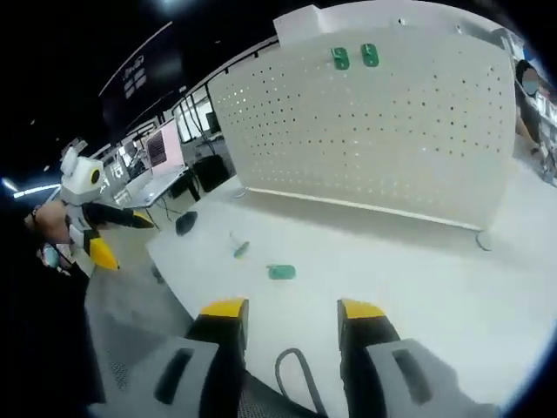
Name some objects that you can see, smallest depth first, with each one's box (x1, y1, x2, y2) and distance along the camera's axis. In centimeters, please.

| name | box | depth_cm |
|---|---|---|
| green plastic part | [267, 265, 296, 280] | 29.3 |
| green plastic part | [234, 241, 250, 259] | 36.5 |
| black computer mouse | [176, 212, 198, 236] | 49.8 |
| pink laptop | [145, 118, 185, 178] | 68.3 |
| black monitor | [206, 111, 221, 134] | 249.2 |

